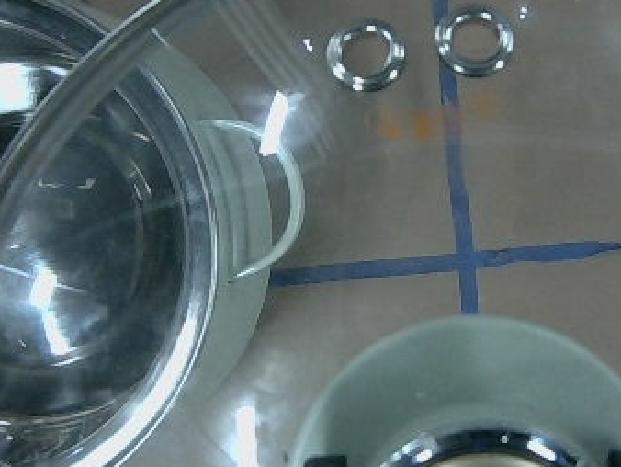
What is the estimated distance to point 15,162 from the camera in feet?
0.653

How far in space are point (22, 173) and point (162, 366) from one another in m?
0.221

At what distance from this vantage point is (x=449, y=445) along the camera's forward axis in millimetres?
131

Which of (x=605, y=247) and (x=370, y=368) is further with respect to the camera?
(x=605, y=247)

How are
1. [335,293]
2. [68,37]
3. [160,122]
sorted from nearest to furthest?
[160,122] → [68,37] → [335,293]

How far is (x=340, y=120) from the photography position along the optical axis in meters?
0.456

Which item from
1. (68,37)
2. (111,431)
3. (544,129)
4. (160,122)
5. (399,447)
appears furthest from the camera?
(544,129)

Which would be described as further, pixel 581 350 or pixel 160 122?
pixel 160 122

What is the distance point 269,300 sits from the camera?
501mm

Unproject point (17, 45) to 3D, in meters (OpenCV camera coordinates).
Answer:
(-0.138, -0.090, 0.421)

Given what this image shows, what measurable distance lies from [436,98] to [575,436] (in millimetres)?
335

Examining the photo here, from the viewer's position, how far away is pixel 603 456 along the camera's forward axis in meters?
0.144

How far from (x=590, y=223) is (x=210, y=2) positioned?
338mm

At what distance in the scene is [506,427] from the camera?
133 mm

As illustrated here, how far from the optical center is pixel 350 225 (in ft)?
1.618

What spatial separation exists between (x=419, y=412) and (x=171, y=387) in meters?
0.271

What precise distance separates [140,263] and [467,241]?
0.186 m

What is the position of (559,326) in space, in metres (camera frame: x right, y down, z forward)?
(0.143, 0.054, 0.483)

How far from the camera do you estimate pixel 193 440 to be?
1.570 ft

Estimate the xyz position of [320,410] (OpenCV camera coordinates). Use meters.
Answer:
(0.002, 0.032, 0.157)

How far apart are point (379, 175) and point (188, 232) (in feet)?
0.430

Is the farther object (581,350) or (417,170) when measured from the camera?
(417,170)

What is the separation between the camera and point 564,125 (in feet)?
1.506
